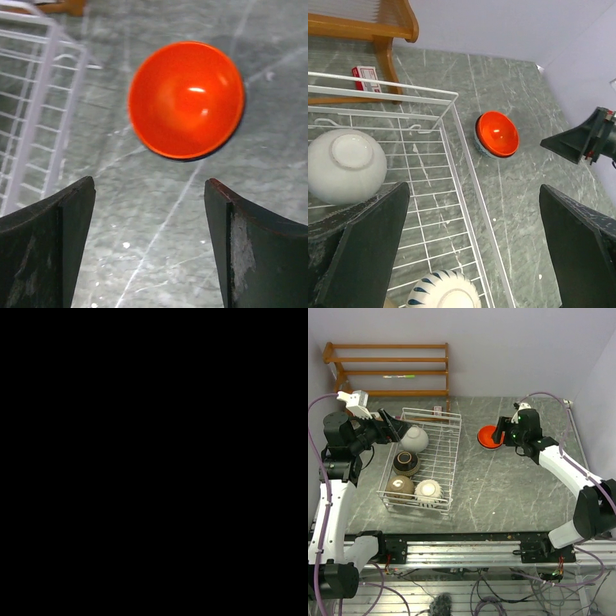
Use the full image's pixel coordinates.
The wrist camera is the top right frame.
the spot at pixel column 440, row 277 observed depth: 359mm.
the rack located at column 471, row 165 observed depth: 495mm.
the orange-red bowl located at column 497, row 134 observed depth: 613mm.
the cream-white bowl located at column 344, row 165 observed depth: 336mm.
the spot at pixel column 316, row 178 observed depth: 338mm.
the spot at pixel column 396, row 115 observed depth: 496mm.
